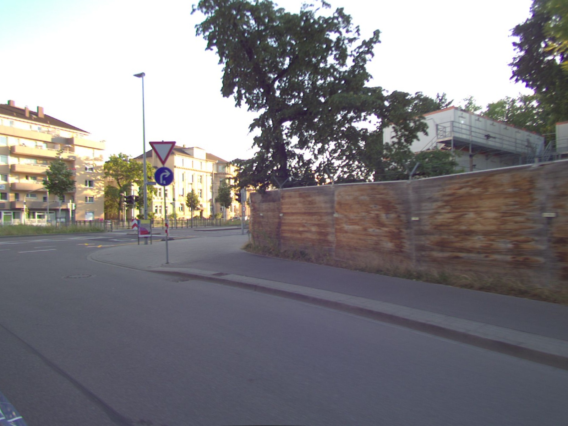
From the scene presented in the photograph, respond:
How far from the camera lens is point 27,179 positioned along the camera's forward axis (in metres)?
54.8

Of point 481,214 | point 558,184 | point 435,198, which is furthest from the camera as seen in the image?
point 435,198

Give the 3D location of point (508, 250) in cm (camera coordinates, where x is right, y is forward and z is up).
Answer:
(399, 651, -65)

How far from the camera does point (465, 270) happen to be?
23.5 feet

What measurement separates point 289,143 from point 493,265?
316 inches

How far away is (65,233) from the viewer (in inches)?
1023

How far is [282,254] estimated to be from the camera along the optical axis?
11266 mm

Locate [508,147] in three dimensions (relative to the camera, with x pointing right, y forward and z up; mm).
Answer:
(19311, 31434, 5456)

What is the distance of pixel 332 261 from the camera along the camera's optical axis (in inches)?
383

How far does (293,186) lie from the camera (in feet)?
44.9

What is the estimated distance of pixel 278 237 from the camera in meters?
12.0

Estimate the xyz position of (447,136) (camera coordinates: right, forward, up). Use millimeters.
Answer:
(11791, 26241, 5416)

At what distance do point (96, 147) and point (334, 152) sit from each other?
63.3 m

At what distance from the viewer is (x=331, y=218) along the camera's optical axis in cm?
1004

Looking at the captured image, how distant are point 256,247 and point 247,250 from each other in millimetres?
747

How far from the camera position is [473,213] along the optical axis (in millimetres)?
6985

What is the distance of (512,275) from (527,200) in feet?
4.30

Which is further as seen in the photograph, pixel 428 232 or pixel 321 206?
pixel 321 206

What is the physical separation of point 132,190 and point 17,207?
23043 mm

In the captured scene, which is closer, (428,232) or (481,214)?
(481,214)

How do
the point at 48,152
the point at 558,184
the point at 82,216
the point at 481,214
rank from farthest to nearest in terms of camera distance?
the point at 82,216, the point at 48,152, the point at 481,214, the point at 558,184

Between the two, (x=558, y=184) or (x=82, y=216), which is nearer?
(x=558, y=184)

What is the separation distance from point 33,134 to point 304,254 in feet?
203
